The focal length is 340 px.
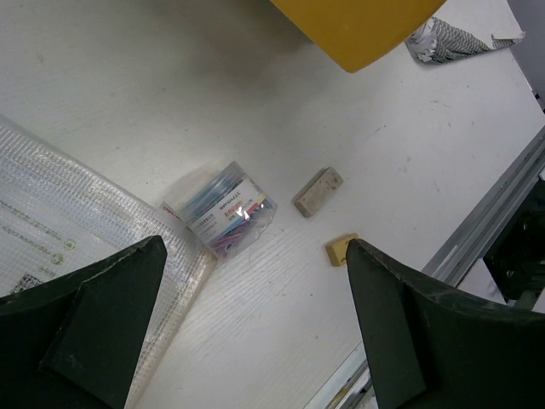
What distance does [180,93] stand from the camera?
286 mm

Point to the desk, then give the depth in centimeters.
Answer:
(281, 112), 32.7 centimeters

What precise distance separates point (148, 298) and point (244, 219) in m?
0.113

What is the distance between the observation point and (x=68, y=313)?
0.264ft

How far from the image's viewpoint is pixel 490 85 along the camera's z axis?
19.44 inches

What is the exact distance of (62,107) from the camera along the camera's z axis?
0.805 ft

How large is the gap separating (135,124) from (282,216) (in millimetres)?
147

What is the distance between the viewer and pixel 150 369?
9.34 inches

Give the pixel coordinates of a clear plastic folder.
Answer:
(77,221)

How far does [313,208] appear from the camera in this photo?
31.2 cm

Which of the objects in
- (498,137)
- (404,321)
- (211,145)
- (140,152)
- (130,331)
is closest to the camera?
(404,321)

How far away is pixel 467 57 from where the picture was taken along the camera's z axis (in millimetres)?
479

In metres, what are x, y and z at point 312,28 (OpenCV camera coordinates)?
(0.030, -0.118, 0.220)

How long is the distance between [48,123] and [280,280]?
21.9 centimetres

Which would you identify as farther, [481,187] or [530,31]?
[530,31]

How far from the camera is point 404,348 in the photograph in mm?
87

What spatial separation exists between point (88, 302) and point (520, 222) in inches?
21.00

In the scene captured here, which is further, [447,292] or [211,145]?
[211,145]

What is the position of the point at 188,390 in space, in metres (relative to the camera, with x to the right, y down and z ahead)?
(-0.058, 0.138, 0.249)
